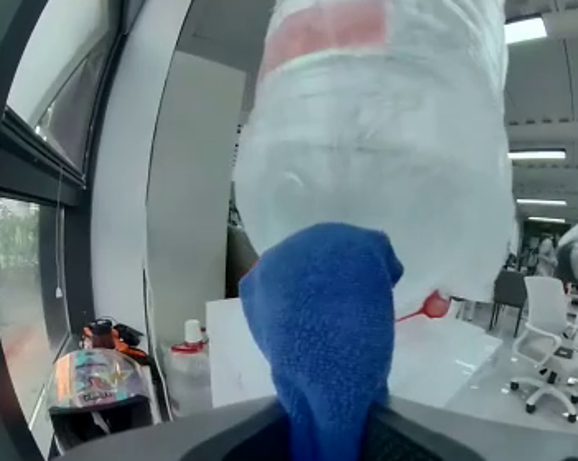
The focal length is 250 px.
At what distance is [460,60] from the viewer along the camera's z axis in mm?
129

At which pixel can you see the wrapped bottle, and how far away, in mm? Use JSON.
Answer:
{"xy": [377, 79], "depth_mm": 144}

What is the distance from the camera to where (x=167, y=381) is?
0.890 m

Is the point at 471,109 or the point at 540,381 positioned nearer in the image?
the point at 471,109

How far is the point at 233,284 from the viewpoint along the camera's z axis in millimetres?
1398

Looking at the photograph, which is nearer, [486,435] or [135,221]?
[486,435]

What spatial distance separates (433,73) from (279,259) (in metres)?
0.151

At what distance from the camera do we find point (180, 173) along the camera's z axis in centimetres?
119.9

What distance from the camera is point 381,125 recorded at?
144 millimetres

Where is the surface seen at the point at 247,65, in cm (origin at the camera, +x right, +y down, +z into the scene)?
(-51.2, -191.6, 270.5)

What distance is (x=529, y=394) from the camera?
105.3 cm

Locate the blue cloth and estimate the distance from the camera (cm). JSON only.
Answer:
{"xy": [325, 343], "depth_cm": 7.9}

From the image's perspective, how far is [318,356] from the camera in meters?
0.078

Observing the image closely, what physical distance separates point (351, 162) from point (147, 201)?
1190 mm

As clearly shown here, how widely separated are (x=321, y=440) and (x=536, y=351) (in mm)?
1957

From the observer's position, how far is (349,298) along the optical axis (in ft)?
0.282

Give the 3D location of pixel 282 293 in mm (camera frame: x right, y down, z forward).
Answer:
(-3, 24, 92)

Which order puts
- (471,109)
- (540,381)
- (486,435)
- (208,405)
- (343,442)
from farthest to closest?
(540,381)
(208,405)
(471,109)
(343,442)
(486,435)

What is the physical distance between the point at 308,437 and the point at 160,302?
1.241 metres
